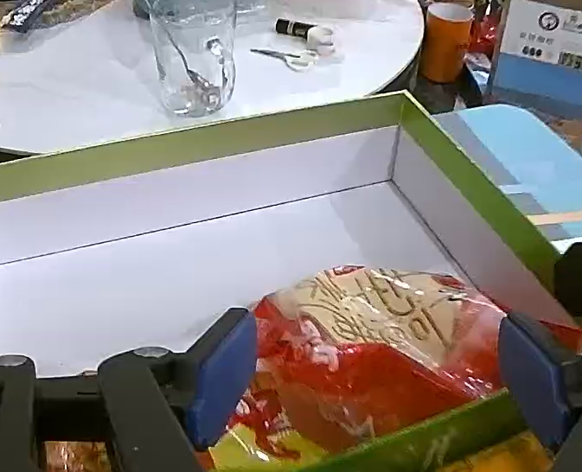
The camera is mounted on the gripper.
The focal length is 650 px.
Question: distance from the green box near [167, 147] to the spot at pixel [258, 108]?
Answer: 13.3 inches.

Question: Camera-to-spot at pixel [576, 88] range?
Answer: 28.1 inches.

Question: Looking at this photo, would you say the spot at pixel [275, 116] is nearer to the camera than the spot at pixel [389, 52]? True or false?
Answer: True.

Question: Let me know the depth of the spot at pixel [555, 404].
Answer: 3.8 inches.

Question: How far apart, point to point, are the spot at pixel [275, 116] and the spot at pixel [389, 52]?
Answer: 18.4 inches.

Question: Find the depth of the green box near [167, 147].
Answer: 13.6 inches.

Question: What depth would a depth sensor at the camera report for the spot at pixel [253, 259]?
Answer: 14.5 inches.

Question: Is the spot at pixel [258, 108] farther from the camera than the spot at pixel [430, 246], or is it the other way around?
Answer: The spot at pixel [258, 108].

